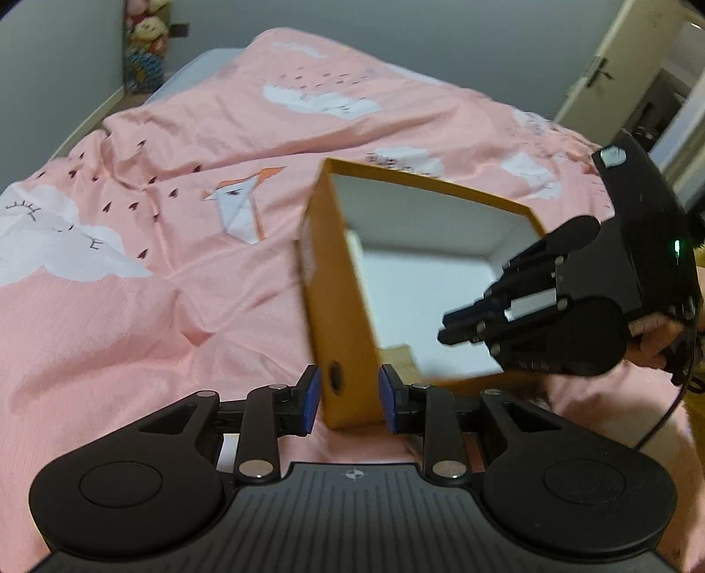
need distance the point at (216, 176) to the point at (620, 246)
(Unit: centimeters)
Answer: 42.4 centimetres
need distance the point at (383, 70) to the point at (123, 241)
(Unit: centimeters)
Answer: 86.6 centimetres
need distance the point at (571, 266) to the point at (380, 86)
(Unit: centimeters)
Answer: 60.5 centimetres
